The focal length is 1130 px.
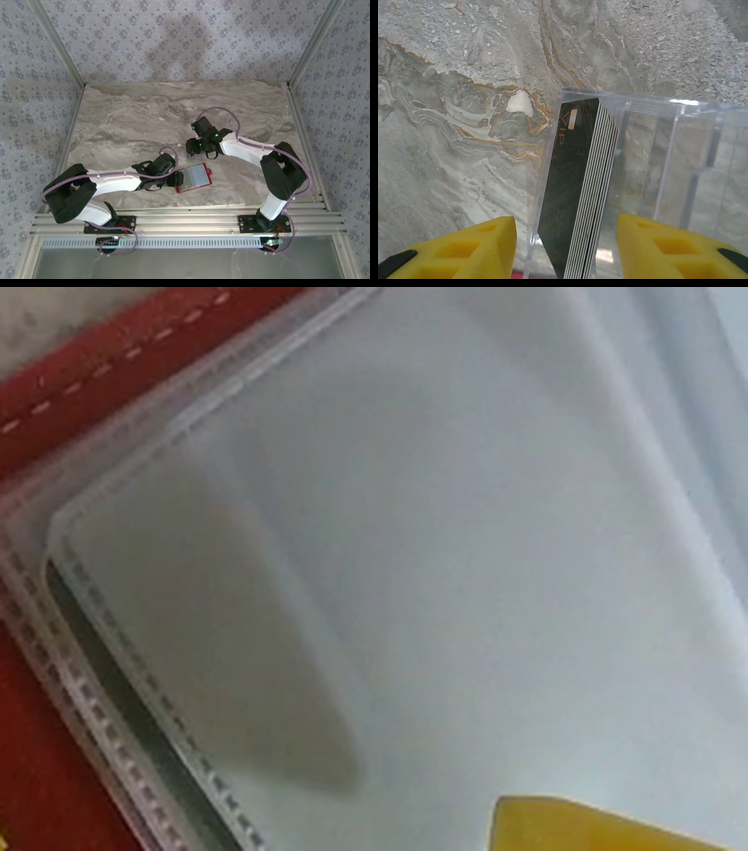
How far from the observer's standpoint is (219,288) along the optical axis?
0.097 metres

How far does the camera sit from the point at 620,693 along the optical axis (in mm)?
121

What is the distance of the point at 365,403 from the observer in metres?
0.102

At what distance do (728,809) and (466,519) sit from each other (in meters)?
0.049

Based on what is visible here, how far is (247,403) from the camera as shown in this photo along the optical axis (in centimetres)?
9.6

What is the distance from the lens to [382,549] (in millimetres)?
105

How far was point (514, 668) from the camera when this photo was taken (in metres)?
0.114

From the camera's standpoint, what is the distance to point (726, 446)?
0.413 ft

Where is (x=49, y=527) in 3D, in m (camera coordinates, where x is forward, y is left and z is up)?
(0.089, 0.026, 0.003)

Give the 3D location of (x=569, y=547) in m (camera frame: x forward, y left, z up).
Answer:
(0.115, -0.019, 0.002)

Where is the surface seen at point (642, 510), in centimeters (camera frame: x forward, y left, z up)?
(12.0, -2.7, 0.6)

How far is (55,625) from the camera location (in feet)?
0.299

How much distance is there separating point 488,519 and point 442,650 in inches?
0.52

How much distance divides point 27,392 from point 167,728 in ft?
0.102

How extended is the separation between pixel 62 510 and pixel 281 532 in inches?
0.78

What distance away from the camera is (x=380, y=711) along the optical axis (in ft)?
0.351

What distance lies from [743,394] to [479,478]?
0.036m
